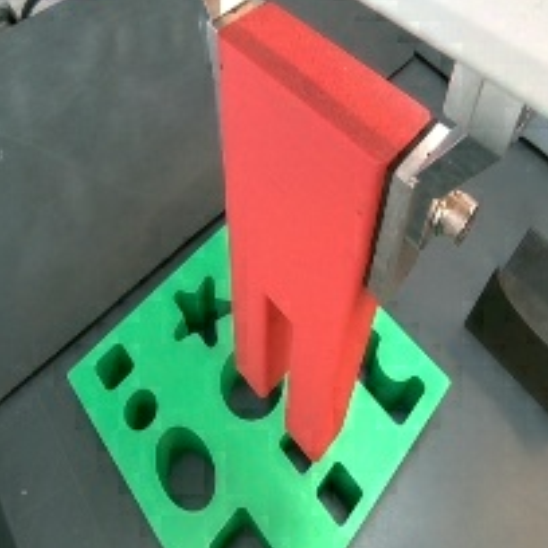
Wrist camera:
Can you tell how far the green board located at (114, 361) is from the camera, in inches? Somewhere near 14.7in.
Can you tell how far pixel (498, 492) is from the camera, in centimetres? Close to 35.5cm.
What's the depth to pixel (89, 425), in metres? Pixel (89, 425) sits about 0.384m away.
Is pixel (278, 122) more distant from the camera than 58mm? Yes.
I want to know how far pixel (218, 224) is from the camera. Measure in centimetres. 47.6cm.
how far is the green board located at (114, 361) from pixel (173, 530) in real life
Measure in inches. My estimate is 5.1in.
